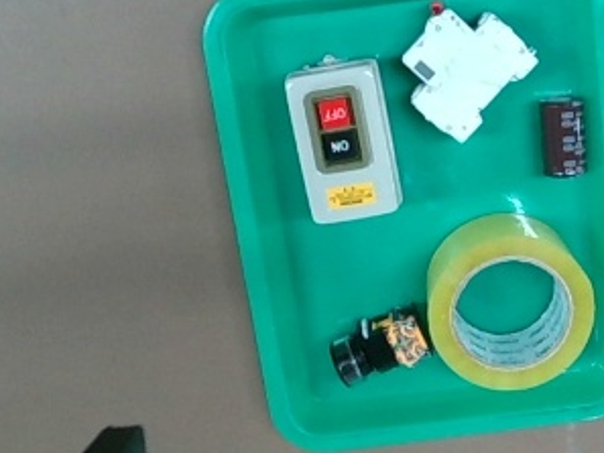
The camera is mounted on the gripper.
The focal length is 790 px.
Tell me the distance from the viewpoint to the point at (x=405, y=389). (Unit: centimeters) 59.7 centimeters.
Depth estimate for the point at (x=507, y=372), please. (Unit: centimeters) 52.8 centimeters.
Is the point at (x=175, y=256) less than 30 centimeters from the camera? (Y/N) N.
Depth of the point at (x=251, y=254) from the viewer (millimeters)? 549 millimeters.
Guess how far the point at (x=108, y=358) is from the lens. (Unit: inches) 24.5 inches.
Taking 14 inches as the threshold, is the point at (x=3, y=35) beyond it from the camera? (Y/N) Y.
